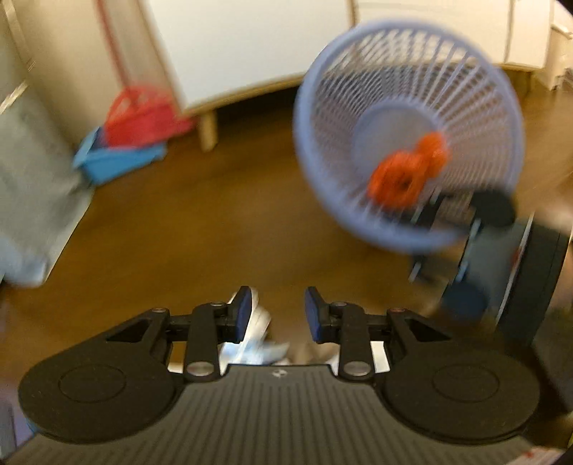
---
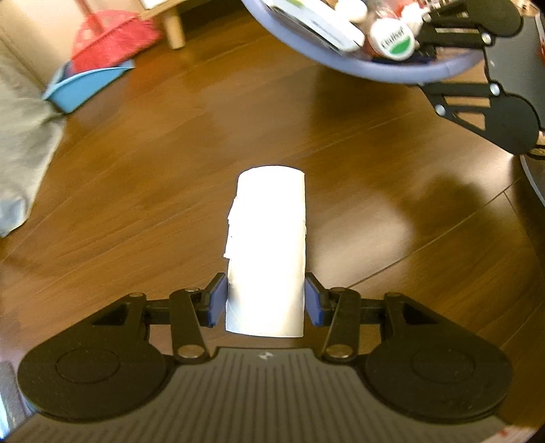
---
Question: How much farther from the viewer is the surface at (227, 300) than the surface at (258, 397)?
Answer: Around 8.6 cm

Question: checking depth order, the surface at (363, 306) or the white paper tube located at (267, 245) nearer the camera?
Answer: The surface at (363, 306)

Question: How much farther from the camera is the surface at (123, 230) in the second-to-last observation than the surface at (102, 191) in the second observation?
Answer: 16.1 cm

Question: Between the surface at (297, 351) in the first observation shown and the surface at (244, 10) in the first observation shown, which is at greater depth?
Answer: The surface at (244, 10) in the first observation shown

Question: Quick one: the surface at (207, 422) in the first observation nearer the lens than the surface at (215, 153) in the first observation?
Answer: Yes

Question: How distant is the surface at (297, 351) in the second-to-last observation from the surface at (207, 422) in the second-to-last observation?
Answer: Around 26.6 cm

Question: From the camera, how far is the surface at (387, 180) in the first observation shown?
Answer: Around 28.1 cm

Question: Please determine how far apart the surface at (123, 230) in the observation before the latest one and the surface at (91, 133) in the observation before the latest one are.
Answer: Around 41.7 cm

